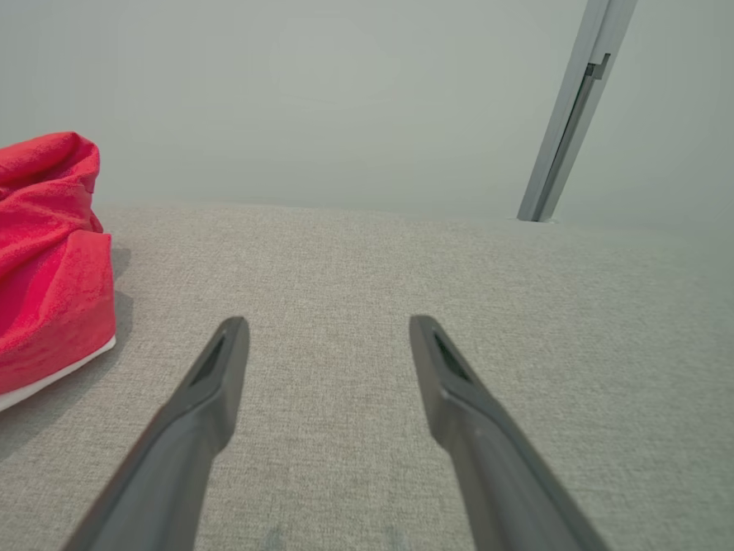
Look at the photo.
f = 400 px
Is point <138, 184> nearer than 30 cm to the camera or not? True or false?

False.

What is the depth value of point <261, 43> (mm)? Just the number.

566

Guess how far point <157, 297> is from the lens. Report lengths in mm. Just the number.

265

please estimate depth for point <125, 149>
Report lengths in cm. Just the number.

63

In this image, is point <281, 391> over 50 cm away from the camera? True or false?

False.

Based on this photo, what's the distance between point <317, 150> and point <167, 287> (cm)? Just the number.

44

